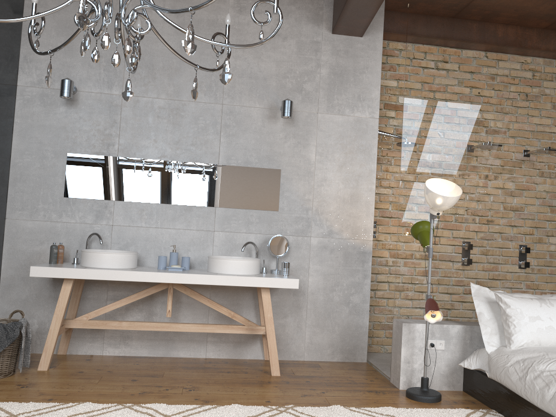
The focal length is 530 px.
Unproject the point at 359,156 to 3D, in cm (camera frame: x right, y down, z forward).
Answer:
(75, -48, 488)

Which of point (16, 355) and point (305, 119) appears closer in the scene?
point (16, 355)

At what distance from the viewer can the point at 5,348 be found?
369 centimetres

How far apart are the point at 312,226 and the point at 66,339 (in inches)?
90.5

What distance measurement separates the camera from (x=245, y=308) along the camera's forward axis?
185 inches

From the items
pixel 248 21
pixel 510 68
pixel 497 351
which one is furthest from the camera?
pixel 248 21

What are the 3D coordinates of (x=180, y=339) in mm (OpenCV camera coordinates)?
(-839, 1135, 4609)

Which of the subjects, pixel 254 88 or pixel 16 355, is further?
pixel 254 88

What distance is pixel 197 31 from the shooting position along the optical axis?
4.74 m

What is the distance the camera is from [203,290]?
4.65m

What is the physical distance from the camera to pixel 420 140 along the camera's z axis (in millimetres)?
4298

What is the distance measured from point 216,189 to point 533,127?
2745mm

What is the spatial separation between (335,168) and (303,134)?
424 mm

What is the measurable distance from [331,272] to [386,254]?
79 cm

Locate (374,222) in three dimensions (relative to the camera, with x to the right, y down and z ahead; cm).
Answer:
(93, 13, 512)

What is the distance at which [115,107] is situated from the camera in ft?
15.2

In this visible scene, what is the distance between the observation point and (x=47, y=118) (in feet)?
14.9

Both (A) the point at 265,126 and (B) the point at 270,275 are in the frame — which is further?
(A) the point at 265,126

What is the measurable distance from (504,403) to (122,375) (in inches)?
105

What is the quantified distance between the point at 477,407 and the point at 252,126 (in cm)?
287

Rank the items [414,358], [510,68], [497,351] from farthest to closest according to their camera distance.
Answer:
[510,68]
[414,358]
[497,351]

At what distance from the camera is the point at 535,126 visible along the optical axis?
4430 mm

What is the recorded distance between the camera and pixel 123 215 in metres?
4.59
